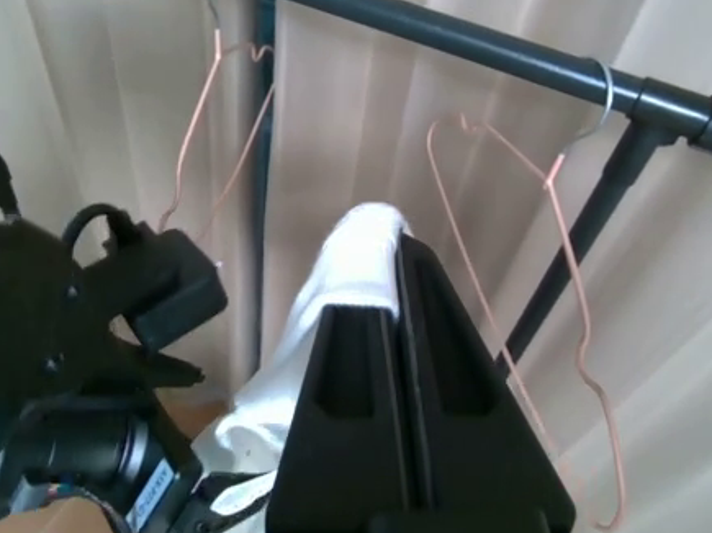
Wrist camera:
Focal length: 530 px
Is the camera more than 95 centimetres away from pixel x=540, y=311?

Nope.

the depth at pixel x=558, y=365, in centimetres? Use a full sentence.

From where the picture was taken, pixel x=558, y=365 is about 85.0 centimetres away.

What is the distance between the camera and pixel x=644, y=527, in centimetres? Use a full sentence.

Looking through the camera, pixel x=644, y=527 is about 94.7 centimetres away.

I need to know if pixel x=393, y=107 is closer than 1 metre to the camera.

Yep.

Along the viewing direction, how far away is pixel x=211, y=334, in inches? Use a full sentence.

Pixel x=211, y=334 lies at roughly 48.9 inches from the camera.

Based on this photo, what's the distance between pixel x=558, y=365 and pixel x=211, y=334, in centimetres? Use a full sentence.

distance from pixel x=558, y=365 to pixel x=211, y=334 is roughly 76.5 centimetres

